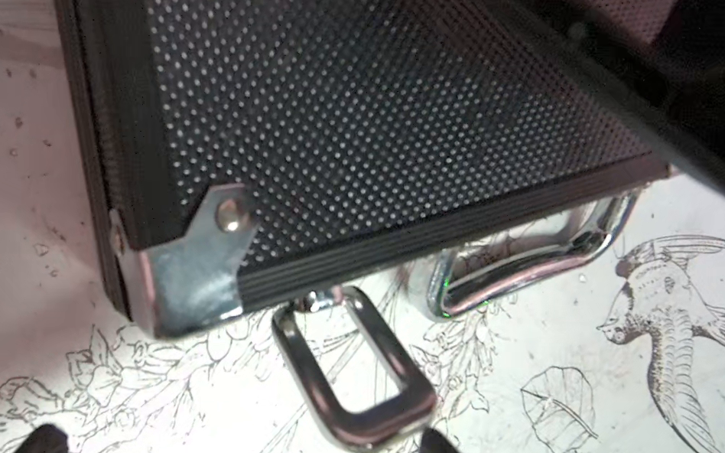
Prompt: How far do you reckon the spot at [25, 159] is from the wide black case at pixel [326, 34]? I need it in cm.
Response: Close to 8.3 cm.

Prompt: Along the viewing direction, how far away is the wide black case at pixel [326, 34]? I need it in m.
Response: That's 0.096 m.

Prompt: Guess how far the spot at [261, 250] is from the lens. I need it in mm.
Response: The camera is 90 mm from the spot at [261, 250].

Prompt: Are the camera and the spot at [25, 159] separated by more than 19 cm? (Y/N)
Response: N

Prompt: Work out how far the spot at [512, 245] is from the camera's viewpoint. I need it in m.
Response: The camera is 0.223 m from the spot at [512, 245].

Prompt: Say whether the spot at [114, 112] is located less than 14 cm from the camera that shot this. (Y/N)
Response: Y

